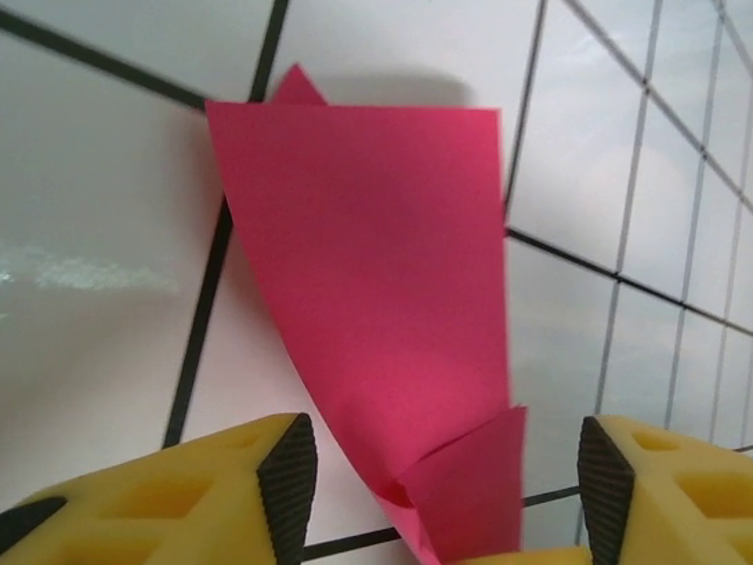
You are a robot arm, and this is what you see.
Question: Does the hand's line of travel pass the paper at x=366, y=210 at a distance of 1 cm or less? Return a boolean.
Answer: False

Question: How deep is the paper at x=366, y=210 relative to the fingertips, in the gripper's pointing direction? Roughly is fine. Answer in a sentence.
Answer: Projected onto the approach axis, the distance from the fingertips to the paper at x=366, y=210 comes to 6 cm.

